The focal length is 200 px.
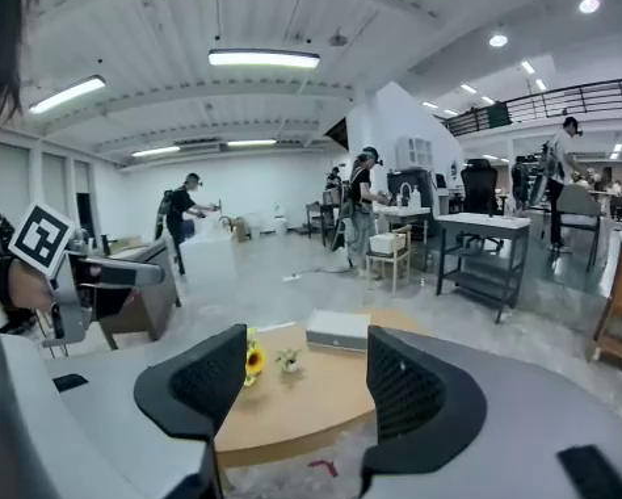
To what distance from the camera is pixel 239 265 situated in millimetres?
3254

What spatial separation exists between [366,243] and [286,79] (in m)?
2.723

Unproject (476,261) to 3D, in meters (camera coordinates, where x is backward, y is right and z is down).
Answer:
(-1.675, 1.664, 0.153)

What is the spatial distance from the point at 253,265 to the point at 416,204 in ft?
8.449

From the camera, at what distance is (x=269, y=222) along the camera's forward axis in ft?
18.108

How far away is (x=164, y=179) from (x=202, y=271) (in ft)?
12.326

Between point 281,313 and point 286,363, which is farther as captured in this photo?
point 281,313

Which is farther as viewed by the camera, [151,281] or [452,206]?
[452,206]

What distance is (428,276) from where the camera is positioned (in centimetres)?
220.7

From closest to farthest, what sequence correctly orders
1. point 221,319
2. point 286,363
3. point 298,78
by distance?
point 286,363 < point 221,319 < point 298,78

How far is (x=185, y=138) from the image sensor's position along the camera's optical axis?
353.8 centimetres

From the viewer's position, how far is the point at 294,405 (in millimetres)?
506

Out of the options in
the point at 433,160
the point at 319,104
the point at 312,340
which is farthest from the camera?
the point at 433,160

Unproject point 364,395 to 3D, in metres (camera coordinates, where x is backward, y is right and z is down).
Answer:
(-0.518, 0.160, 0.439)

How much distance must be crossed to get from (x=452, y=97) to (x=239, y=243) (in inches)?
267.96

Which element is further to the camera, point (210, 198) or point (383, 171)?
point (210, 198)

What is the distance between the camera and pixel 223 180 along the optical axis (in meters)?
4.953

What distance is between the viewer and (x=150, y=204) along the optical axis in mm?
4410

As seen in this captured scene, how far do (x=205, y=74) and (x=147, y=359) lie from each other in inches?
131.30

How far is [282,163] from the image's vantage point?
17.359 ft

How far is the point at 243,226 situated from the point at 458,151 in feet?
20.656

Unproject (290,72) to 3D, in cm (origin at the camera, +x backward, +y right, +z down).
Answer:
(-224.2, -27.5, -256.4)

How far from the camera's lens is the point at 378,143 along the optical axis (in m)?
2.784
